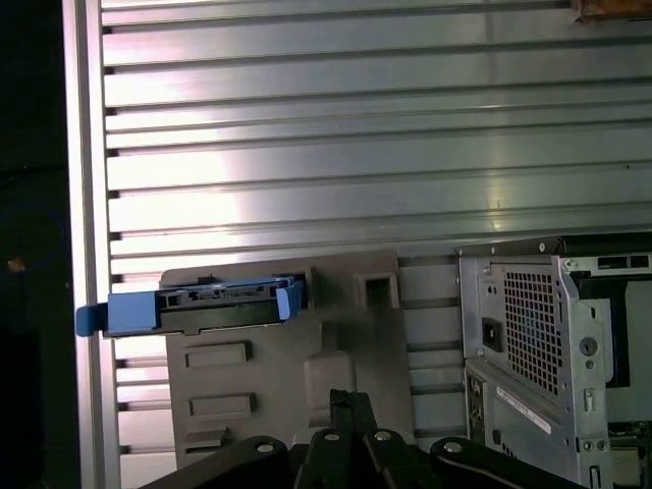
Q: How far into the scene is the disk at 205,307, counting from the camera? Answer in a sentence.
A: The camera is 221 mm from the disk at 205,307.
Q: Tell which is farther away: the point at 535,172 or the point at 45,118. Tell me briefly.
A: Farther: the point at 45,118
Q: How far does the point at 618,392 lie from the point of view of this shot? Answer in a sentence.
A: The camera is 214 mm from the point at 618,392.
